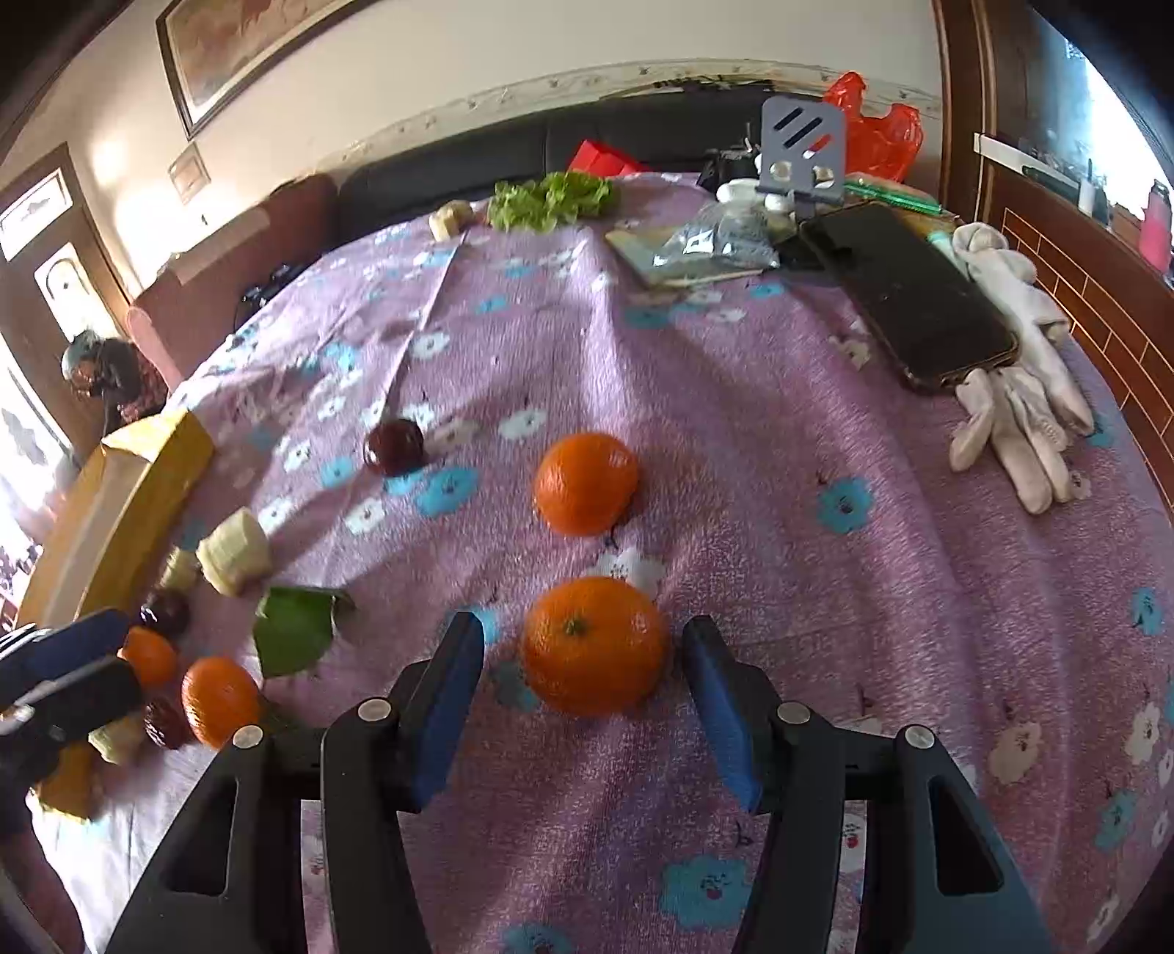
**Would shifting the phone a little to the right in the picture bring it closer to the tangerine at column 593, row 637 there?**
no

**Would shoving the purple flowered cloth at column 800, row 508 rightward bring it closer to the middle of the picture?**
no

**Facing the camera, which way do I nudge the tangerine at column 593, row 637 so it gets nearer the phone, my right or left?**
left

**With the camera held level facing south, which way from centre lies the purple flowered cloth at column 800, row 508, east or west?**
west

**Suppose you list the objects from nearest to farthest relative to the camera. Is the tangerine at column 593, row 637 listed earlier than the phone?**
yes

